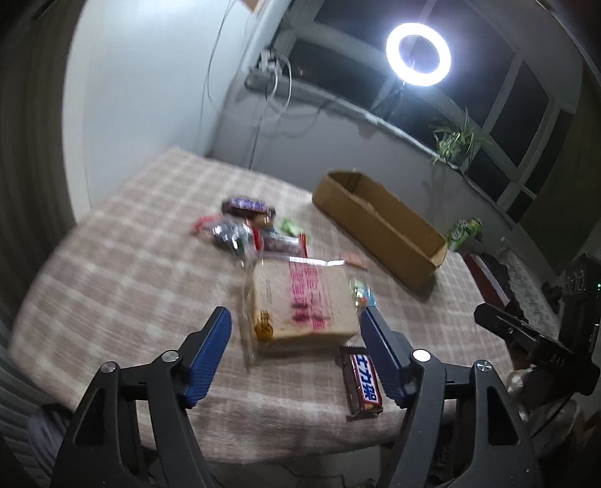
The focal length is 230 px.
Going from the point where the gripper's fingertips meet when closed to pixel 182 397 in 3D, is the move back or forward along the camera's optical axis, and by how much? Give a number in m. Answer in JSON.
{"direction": "back", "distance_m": 0.074}

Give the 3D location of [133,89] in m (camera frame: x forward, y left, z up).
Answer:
(0.206, 0.232, 0.228)

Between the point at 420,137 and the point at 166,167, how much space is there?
0.922 m

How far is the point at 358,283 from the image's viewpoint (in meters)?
0.292

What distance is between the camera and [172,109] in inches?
13.83

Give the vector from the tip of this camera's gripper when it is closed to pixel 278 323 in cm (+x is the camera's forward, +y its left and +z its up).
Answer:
(5.0, 1.4, -2.5)

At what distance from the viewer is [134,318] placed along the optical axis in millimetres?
161

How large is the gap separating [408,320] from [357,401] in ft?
0.554

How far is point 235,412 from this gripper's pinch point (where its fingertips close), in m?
0.102

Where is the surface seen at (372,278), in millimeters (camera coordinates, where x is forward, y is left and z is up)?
(333, -115, -44)

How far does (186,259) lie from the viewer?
0.231m

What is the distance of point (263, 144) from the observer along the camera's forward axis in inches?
29.89

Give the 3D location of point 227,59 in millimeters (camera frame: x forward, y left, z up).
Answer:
(460, 191, 531)

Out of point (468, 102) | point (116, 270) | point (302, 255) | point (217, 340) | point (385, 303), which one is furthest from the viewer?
point (468, 102)

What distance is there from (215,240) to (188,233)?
0.120 ft

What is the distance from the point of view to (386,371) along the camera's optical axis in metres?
0.076

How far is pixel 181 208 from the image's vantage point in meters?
0.287

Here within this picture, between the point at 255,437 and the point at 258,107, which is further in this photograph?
the point at 258,107

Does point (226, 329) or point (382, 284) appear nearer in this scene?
point (226, 329)

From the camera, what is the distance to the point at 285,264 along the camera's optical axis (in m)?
0.214

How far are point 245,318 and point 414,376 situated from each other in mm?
172

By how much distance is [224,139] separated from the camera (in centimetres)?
74.6

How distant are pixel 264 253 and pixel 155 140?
1.081 feet

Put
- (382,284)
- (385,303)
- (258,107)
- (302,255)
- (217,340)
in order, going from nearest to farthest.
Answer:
(217,340)
(302,255)
(385,303)
(382,284)
(258,107)

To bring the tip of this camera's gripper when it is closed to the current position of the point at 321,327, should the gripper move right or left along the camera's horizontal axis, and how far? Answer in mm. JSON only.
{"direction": "right", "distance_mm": 22}

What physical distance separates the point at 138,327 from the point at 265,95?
74.9cm

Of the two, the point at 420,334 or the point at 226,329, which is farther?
the point at 420,334
